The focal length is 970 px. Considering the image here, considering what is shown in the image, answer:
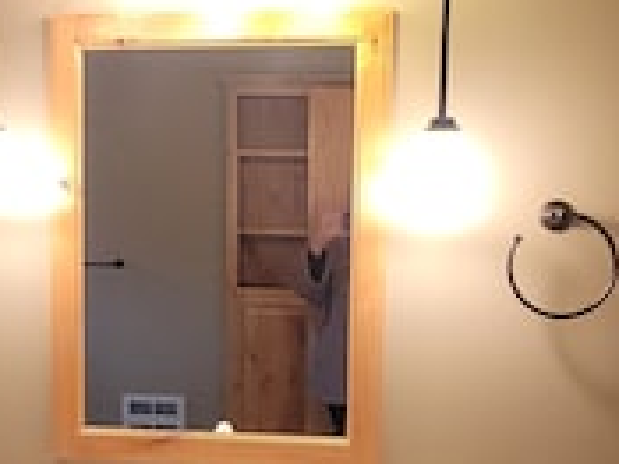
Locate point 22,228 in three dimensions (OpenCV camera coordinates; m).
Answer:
(-0.51, 0.00, 1.67)

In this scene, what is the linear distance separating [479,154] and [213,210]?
1.45 ft

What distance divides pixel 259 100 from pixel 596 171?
1.81ft

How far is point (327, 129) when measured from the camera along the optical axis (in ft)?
5.28

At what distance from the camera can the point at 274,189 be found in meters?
1.62

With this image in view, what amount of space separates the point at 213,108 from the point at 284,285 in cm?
32

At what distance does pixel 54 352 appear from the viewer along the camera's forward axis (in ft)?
5.46

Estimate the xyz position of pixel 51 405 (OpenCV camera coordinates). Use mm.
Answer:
(-464, 310, 1676)

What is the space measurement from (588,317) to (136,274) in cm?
76

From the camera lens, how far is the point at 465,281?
1.62 m

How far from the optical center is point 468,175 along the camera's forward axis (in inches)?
59.9

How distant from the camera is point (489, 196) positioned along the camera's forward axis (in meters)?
1.61

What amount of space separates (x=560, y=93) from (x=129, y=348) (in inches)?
32.8

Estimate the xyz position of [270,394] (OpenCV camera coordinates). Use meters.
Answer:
(-0.07, 0.28, 1.65)

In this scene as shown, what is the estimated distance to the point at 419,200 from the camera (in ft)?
5.00

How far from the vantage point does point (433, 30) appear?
1.60 m

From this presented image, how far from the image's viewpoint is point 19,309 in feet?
5.50

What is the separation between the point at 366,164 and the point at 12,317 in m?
0.68
